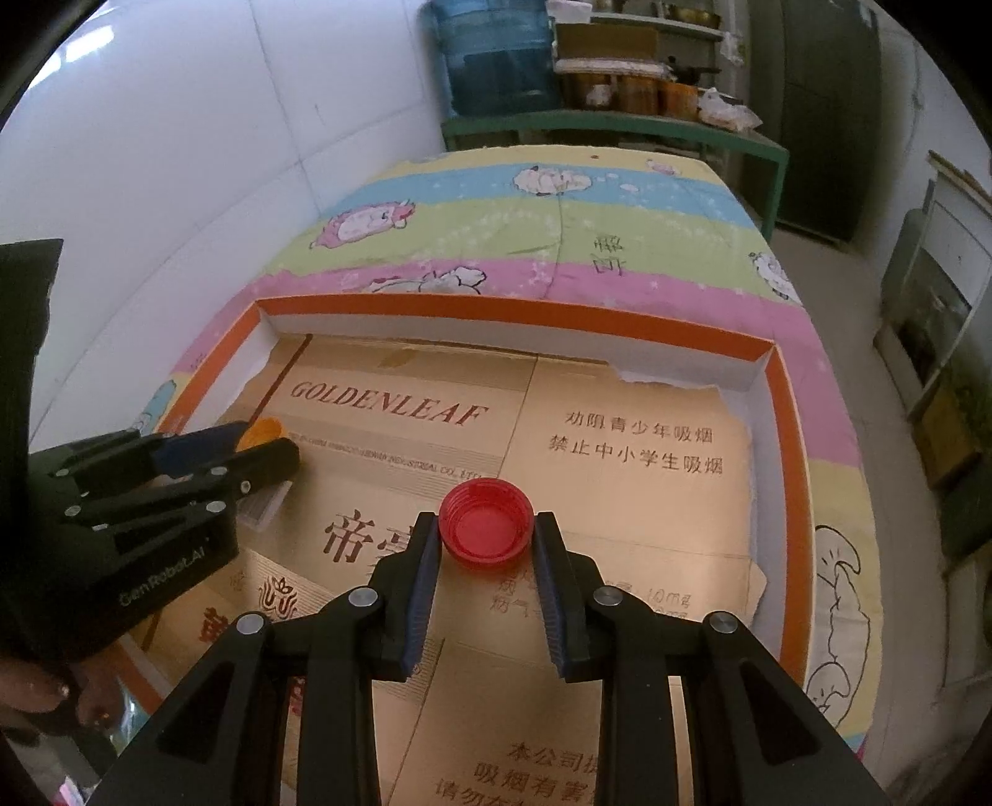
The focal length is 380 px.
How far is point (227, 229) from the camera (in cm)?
28.5
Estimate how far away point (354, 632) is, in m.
0.065
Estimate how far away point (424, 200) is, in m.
0.352
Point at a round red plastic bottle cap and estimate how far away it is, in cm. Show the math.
Position in the image: (485, 524)
Endpoints: (486, 477), (486, 568)
Size in pixels = 568 - 477 = 91 px
Actual size ~ 3.0 cm
Distance from the camera = focal length * actual size / size in pixels = 380 * 3.0 / 91 = 12.5 cm
